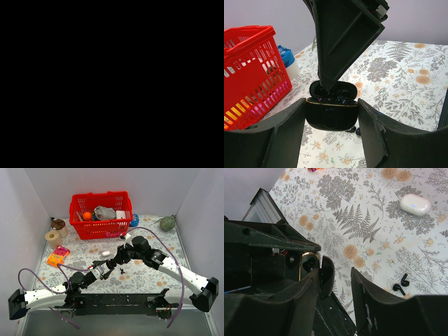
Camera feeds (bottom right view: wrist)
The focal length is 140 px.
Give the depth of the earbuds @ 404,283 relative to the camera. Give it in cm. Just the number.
30.8
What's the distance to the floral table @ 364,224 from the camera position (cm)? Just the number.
38.1
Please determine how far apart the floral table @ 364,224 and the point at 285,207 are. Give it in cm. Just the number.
33.5
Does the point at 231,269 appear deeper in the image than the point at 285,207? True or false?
False.
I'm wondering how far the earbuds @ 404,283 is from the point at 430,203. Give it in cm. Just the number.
18.4
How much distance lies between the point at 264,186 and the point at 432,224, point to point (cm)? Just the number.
68.0
